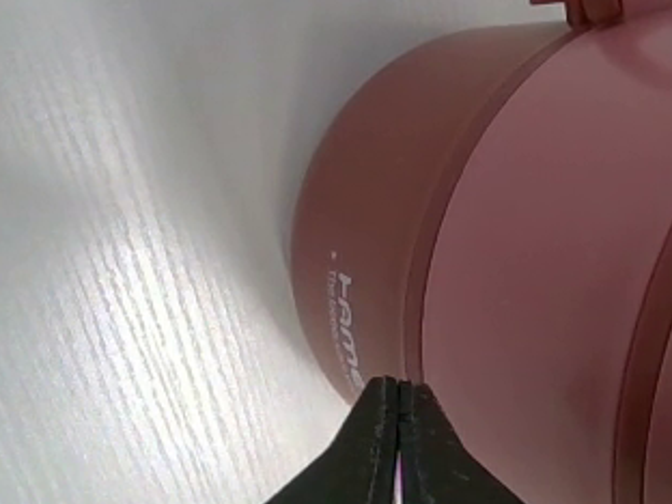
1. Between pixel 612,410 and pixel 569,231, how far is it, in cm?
3.6cm
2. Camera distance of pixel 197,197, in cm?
25.8cm
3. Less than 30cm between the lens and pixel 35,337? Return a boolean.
true
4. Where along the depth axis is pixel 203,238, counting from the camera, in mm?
261mm
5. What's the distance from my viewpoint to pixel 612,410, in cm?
13.9cm
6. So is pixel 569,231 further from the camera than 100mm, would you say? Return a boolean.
true
